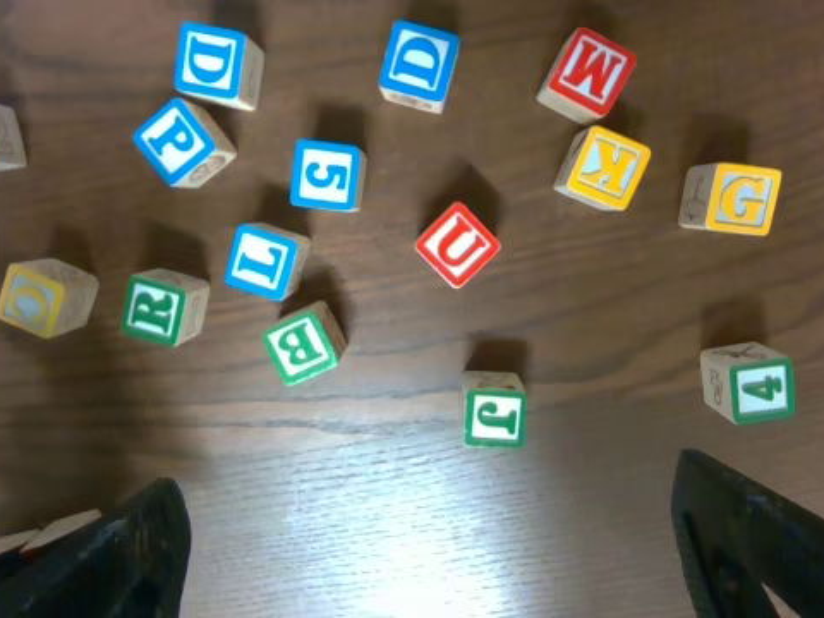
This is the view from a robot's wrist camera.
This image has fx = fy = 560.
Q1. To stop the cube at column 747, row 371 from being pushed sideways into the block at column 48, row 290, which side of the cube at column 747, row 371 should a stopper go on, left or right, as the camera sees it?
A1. left

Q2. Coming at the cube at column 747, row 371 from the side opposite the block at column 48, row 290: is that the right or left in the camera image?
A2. right

